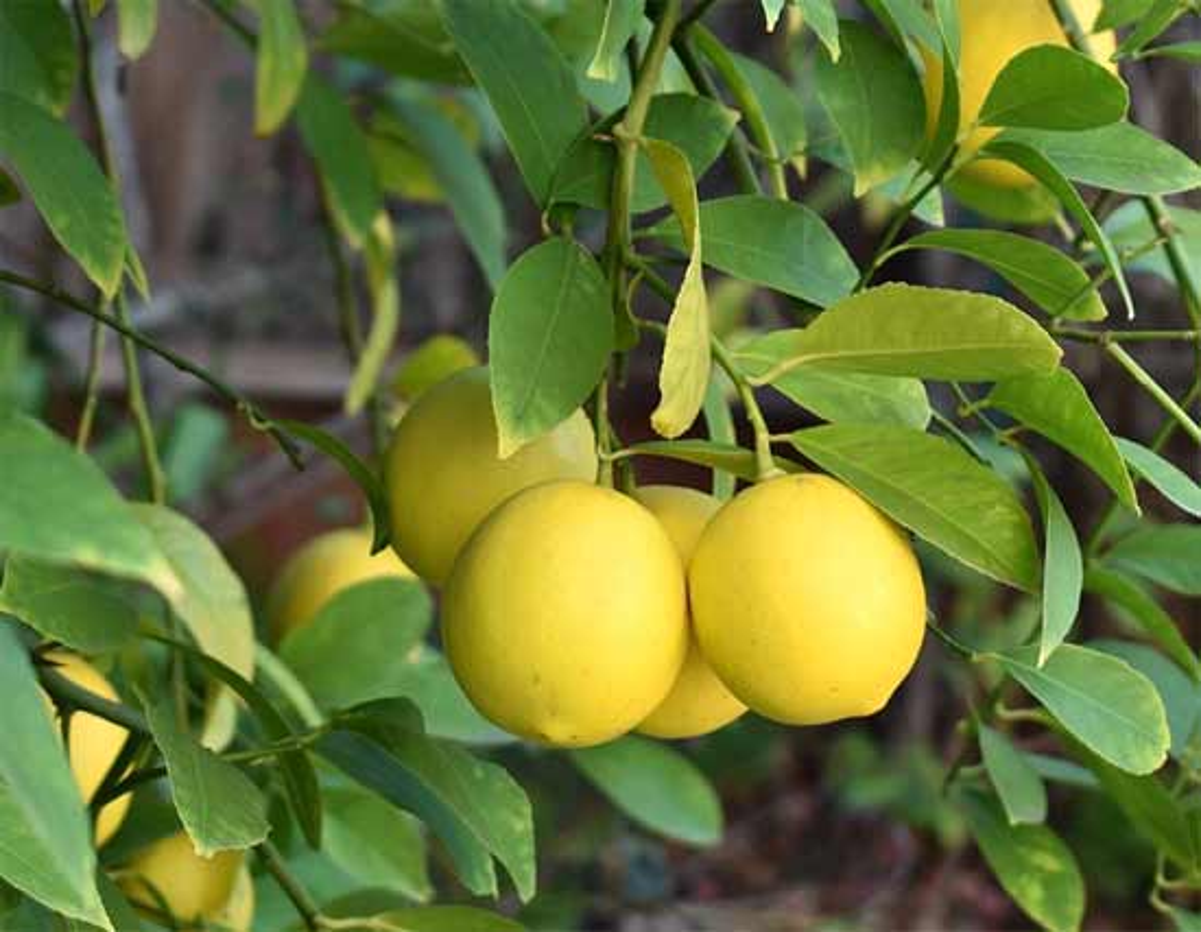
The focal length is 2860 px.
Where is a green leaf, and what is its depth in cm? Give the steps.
Location: (922, 337)
Opposite edges: (739, 354), (1057, 345)
Size in the image = √((1057 - 739)² + (354 - 345)²) = 318 px
True size ≈ 8.5 cm
Distance = focal length × true size / size in the image = 2860 × 8.5 / 318 = 76.4 cm
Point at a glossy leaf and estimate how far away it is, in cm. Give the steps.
Location: (931, 494)
Opposite edges: (798, 431), (1036, 557)
Size in the image = √((1036 - 798)² + (557 - 431)²) = 269 px
True size ≈ 7.3 cm
Distance = focal length × true size / size in the image = 2860 × 7.3 / 269 = 77.6 cm
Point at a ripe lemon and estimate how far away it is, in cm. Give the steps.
Location: (566, 614)
Opposite edges: (551, 743), (584, 483)
Size in the image = √((584 - 551)² + (743 - 483)²) = 262 px
True size ≈ 7.0 cm
Distance = focal length × true size / size in the image = 2860 × 7.0 / 262 = 76.4 cm
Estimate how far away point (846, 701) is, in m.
0.769
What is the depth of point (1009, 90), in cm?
81.4
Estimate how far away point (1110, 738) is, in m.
0.799
